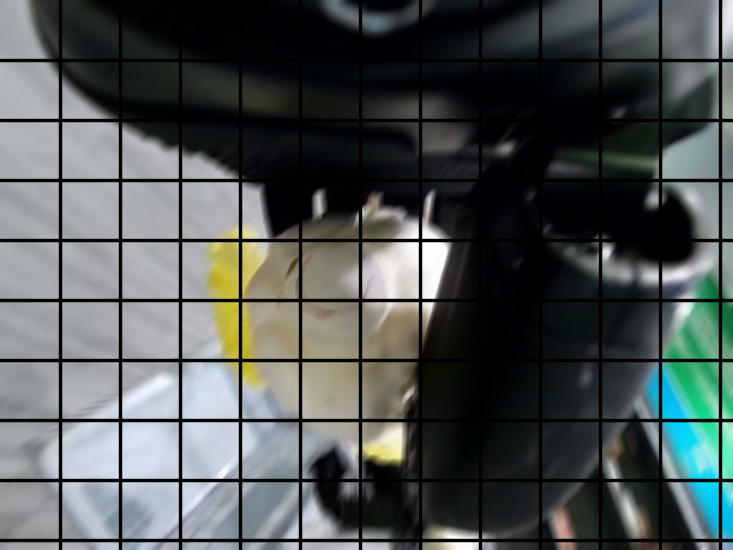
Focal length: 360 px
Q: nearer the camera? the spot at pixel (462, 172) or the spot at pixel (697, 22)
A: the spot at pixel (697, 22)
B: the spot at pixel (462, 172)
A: A
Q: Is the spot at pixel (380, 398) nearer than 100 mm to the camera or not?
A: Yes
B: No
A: A
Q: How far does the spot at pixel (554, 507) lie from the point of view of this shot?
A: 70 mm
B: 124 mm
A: A
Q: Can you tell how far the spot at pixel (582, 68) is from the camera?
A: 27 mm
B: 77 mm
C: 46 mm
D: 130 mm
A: C
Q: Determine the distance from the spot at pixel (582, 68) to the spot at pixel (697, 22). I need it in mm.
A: 12 mm
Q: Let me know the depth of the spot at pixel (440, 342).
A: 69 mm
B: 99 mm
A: A
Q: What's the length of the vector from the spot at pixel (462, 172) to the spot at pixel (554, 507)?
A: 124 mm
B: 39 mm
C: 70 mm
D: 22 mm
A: C
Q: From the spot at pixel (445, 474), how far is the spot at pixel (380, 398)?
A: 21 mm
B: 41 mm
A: A
